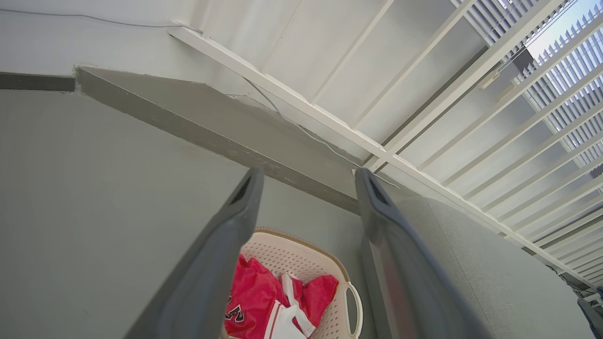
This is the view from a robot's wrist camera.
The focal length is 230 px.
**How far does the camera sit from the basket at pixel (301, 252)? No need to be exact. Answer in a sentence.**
The estimated depth of the basket at pixel (301, 252) from the camera is 50 cm.

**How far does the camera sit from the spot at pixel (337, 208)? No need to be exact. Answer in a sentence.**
The estimated depth of the spot at pixel (337, 208) from the camera is 89 cm.

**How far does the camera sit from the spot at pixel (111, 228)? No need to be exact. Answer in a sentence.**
The estimated depth of the spot at pixel (111, 228) from the camera is 43 cm.

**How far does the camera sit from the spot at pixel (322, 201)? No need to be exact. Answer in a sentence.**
The estimated depth of the spot at pixel (322, 201) from the camera is 87 cm.

